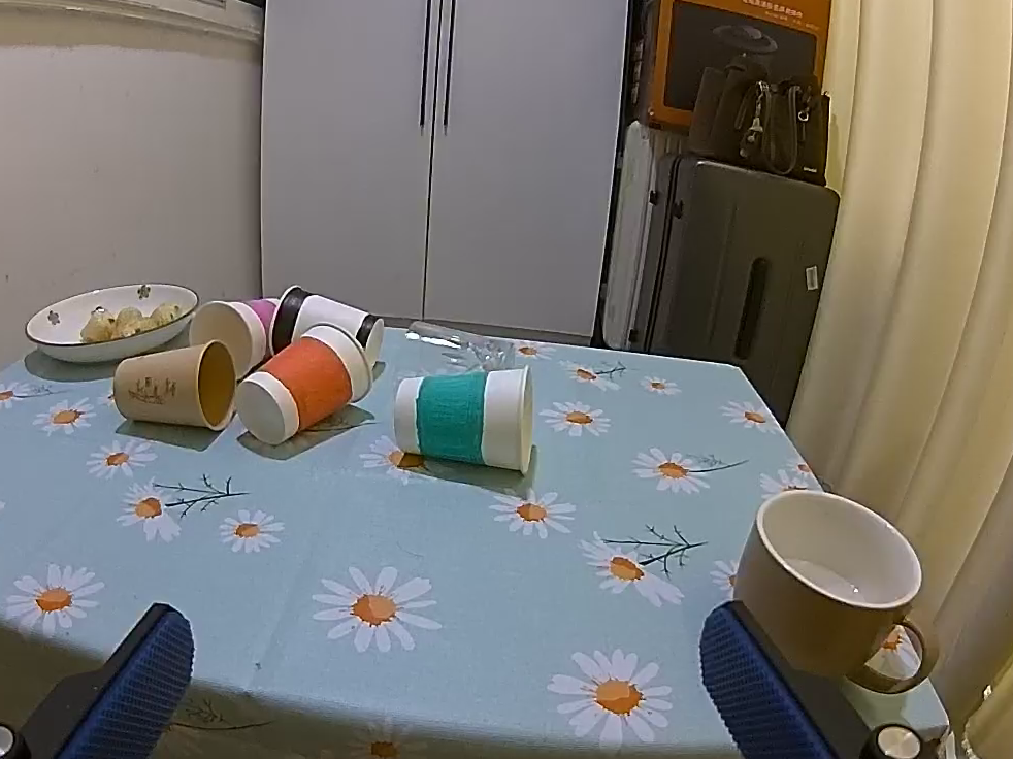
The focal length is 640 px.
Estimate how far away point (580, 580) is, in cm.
35.2
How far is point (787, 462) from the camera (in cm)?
48.2
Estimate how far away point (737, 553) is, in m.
0.38
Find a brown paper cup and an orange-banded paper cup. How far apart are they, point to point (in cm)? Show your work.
Brown paper cup: pixel (183, 388), depth ≈ 44.1 cm
Orange-banded paper cup: pixel (321, 373), depth ≈ 46.6 cm
Difference across the image ≈ 10.2 cm
Depth difference = 46.6 - 44.1 = 2.5 cm
Straight-line distance = sqrt(difference across the image^2 + depth difference^2) = sqrt(10.2^2 + 2.5^2) = 10.5 cm
